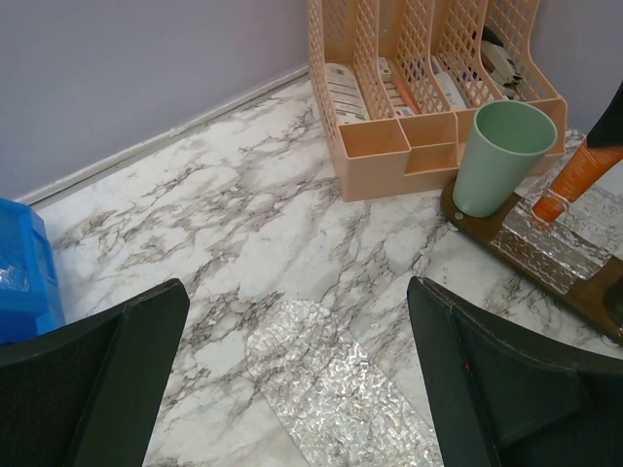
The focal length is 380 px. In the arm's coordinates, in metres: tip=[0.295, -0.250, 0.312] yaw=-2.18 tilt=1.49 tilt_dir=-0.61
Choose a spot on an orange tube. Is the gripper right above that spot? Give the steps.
Orange tube: pixel (589, 162)
Going straight down, the gripper lands at: (309, 422)
Offset right in the picture ≈ 0.285 m
Offset up in the picture ≈ 0.210 m
Picture right, in the arm's axes = (cos(yaw), sin(yaw)) = (cos(-2.18), sin(-2.18)) = (-0.572, -0.820)
Picture up, in the arm's axes = (-sin(yaw), cos(yaw)) = (0.820, -0.572)
Move = offset right * picture right + offset up * picture up = 0.285 * (-0.572, -0.820) + 0.210 * (0.820, -0.572) = (0.009, -0.354) m
Goal = tip + move = (0.295, -0.250) + (0.009, -0.354) = (0.304, -0.604) m
Distance to move = sqrt(0.009^2 + (-0.354)^2) = 0.354 m
Lined up (within 0.02 m)? 0.354 >= 0.02, so no
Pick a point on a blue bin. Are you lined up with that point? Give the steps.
Blue bin: pixel (31, 310)
Going straight down, the gripper lands at: (309, 422)
Offset right in the picture ≈ -0.285 m
Offset up in the picture ≈ 0.094 m
Picture right, in the arm's axes = (cos(yaw), sin(yaw)) = (cos(-2.18), sin(-2.18)) = (-0.572, -0.820)
Picture up, in the arm's axes = (-sin(yaw), cos(yaw)) = (0.820, -0.572)
Move = offset right * picture right + offset up * picture up = -0.285 * (-0.572, -0.820) + 0.094 * (0.820, -0.572) = (0.240, 0.180) m
Goal = tip + move = (0.295, -0.250) + (0.240, 0.180) = (0.535, -0.070) m
Distance to move = sqrt(0.240^2 + 0.180^2) = 0.300 m
Lined up (within 0.02 m)? 0.300 >= 0.02, so no
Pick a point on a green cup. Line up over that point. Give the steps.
Green cup: pixel (511, 136)
Going straight down, the gripper lands at: (309, 422)
Offset right in the picture ≈ 0.244 m
Offset up in the picture ≈ 0.290 m
Picture right, in the arm's axes = (cos(yaw), sin(yaw)) = (cos(-2.18), sin(-2.18)) = (-0.572, -0.820)
Picture up, in the arm's axes = (-sin(yaw), cos(yaw)) = (0.820, -0.572)
Move = offset right * picture right + offset up * picture up = 0.244 * (-0.572, -0.820) + 0.290 * (0.820, -0.572) = (0.098, -0.366) m
Goal = tip + move = (0.295, -0.250) + (0.098, -0.366) = (0.393, -0.616) m
Distance to move = sqrt(0.098^2 + (-0.366)^2) = 0.379 m
Lined up already (within 0.02 m)? 0.379 >= 0.02, so no
